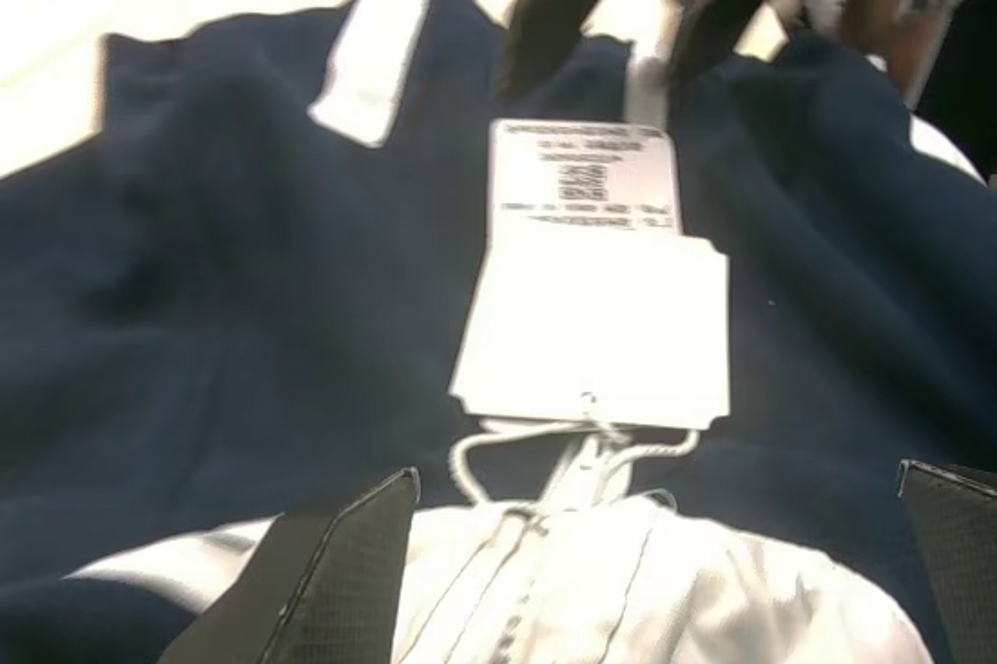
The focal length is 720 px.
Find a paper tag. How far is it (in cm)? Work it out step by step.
Pixel: (570, 173)
Edges: (491, 178), (674, 173)
Apparent size = √((674 - 491)² + (178 - 173)²) = 183 px
Real size ≈ 5.2 cm
Distance = focal length · real size / apparent size = 720 · 5.2 / 183 = 20.5 cm
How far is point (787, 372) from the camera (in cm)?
17.6
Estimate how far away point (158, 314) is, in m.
0.17
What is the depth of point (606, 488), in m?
0.15
